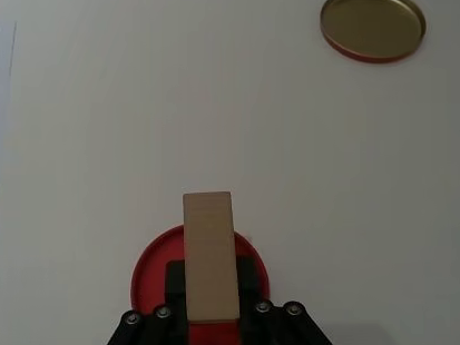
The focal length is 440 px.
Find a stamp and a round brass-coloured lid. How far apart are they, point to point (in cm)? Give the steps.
Stamp: at (209, 255), depth ≈ 15.9 cm
Round brass-coloured lid: at (374, 25), depth ≈ 29.2 cm
Gap across the image ≈ 16.9 cm
Depth gap = 29.2 - 15.9 = 13.3 cm
Straight-line distance = sqrt(gap across the image^2 + depth gap^2) = sqrt(16.9^2 + 13.3^2) = 21.5 cm
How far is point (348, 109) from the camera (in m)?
0.27
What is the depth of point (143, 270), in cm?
21.6
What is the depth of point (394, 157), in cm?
24.8
